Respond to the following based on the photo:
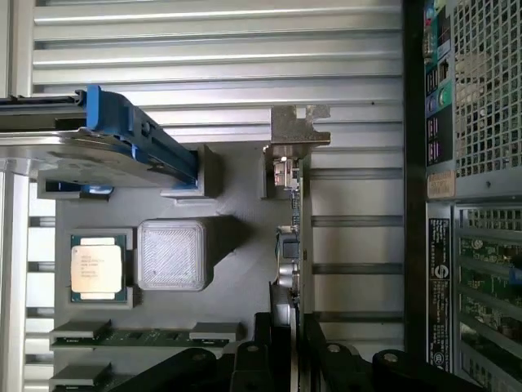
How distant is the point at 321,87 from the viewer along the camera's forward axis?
274 mm

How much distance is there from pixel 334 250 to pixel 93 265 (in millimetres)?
196

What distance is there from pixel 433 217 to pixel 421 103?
0.089 metres

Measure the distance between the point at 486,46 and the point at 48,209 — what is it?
0.343 metres

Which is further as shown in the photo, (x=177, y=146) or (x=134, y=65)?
(x=134, y=65)

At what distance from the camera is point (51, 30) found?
29.0cm

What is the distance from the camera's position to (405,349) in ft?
0.806

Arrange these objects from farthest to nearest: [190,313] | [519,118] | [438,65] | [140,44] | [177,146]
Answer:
[140,44]
[190,313]
[438,65]
[177,146]
[519,118]

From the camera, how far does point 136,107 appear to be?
0.131m

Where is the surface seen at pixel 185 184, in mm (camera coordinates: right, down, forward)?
(-54, -11, 234)

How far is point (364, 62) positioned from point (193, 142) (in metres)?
0.162

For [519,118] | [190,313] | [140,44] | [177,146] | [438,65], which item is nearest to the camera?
[519,118]

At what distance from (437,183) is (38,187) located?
291mm

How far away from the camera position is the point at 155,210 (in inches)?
10.64

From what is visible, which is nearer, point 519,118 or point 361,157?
point 519,118

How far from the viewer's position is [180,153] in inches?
7.67

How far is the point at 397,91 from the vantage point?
0.886 ft

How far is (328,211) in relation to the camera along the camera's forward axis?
26.9 cm

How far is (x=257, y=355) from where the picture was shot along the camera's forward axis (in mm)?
93

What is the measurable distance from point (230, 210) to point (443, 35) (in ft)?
0.658

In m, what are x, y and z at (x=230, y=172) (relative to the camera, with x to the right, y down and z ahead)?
(-0.025, -0.023, 0.269)

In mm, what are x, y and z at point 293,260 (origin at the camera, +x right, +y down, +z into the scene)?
(14, 26, 137)

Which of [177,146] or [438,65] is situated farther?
[438,65]
